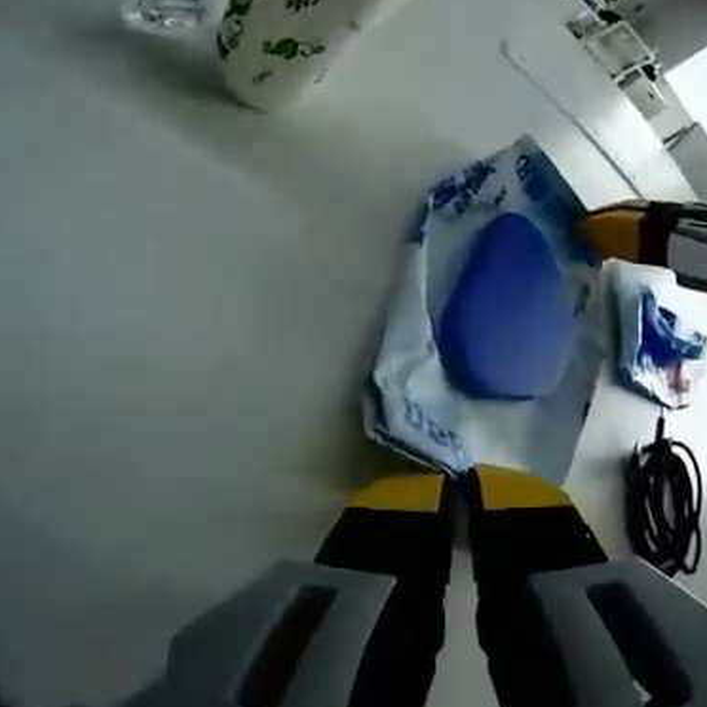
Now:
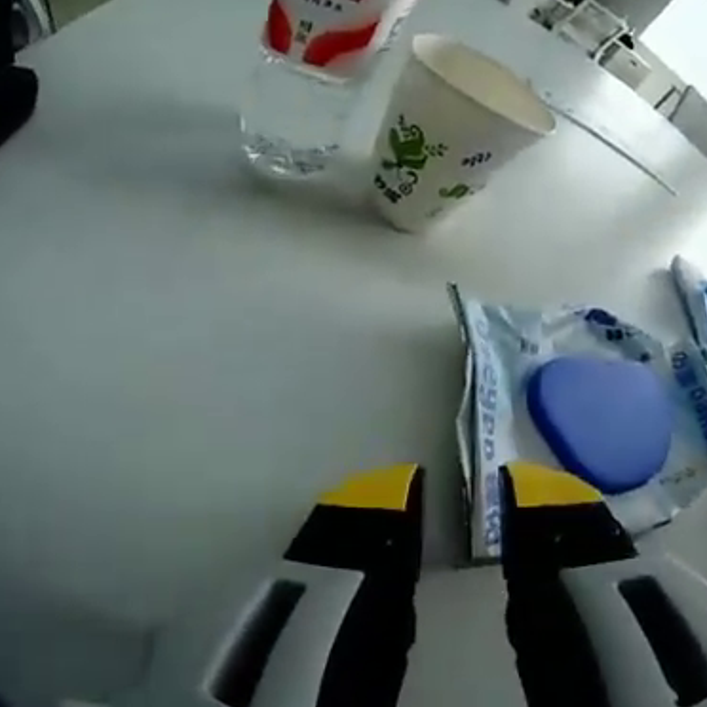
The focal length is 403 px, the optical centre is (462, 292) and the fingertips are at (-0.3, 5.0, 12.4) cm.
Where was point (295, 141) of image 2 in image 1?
out of view
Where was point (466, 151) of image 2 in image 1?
out of view
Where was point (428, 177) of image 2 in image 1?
[252, 26]
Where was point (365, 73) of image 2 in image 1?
out of view
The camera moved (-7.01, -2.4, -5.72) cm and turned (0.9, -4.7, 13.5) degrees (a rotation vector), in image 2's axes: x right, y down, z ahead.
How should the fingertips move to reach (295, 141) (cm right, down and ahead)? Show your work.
Same point in image 1: out of view, so can't triangulate
Depth by eye ≈ 15.8 cm
Right of the camera ≈ -7.4 cm
Down from the camera ≈ -6.6 cm
Offset = (right, down, depth) − fingertips = (-7.4, -6.6, 15.8) − (-0.3, 5.0, 12.4) = (-7.1, -11.6, 3.4) cm
If I closed now, would that point be between the fingertips? no
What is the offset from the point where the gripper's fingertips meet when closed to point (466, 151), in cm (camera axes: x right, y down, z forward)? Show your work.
Same point in image 1: out of view, so can't triangulate
Depth by eye ≈ 15.7 cm
Right of the camera ≈ 0.2 cm
Down from the camera ≈ -5.7 cm
Offset = (right, down, depth) − fingertips = (0.2, -5.7, 15.7) − (-0.3, 5.0, 12.4) = (0.5, -10.7, 3.3) cm
If I closed now, would that point be between the fingertips? no
